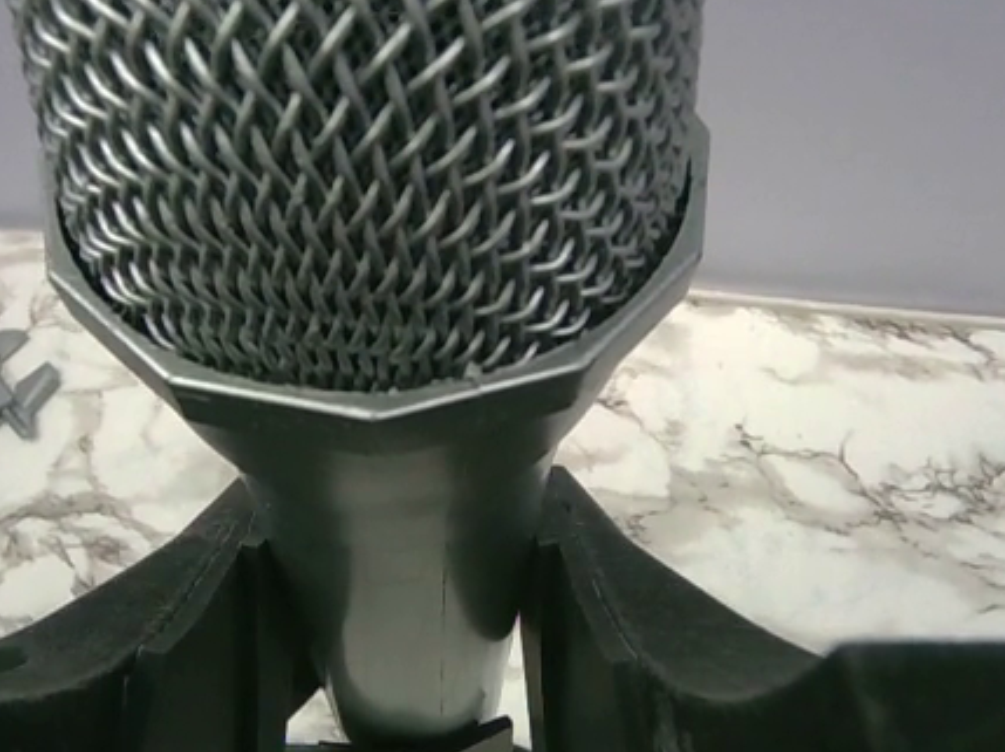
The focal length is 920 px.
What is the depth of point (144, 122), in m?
0.059
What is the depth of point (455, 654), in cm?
12.2
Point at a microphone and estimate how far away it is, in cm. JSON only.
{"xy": [359, 50], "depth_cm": 5.4}
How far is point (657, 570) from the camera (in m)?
0.096
